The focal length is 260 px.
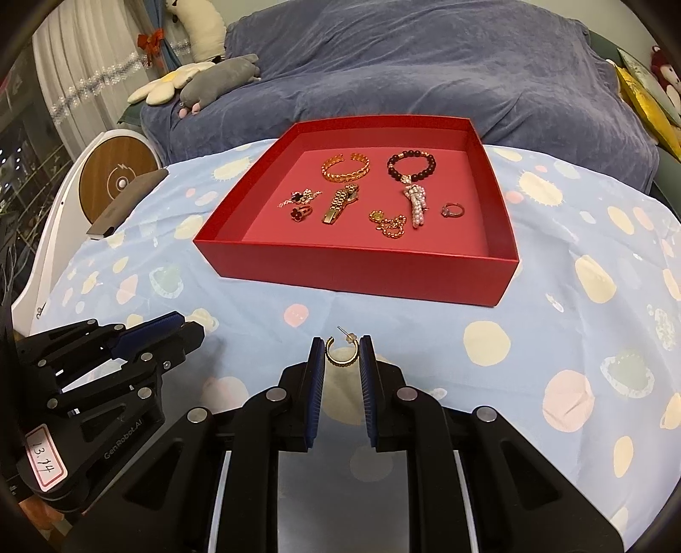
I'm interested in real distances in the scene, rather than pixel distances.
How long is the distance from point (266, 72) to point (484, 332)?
1.473m

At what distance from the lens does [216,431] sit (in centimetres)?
6.2

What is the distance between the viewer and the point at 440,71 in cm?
63.6

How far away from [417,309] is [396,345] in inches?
1.21

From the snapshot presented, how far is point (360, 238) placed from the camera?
22.8 cm

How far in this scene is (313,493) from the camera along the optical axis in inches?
4.43

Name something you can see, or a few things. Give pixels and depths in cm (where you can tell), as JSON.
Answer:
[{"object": "ring", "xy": [452, 209]}, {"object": "red box", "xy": [353, 272], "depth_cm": 17.3}]

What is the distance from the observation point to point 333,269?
176 mm

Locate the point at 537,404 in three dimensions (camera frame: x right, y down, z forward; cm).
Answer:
(12.5, 8.2, 11.7)

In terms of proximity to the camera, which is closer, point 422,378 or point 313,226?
point 422,378

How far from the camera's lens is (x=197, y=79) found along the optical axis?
0.810 m

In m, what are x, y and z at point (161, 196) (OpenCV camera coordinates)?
(-0.332, -0.148, 0.386)

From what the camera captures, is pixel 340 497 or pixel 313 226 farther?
pixel 313 226

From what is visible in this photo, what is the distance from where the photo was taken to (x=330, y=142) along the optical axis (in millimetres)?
338

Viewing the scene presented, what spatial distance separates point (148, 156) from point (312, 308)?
1.263 metres

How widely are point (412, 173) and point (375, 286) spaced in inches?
6.60

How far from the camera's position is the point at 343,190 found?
0.257 metres

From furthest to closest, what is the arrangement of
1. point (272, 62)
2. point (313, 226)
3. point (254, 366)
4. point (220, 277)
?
point (272, 62) > point (313, 226) > point (220, 277) > point (254, 366)
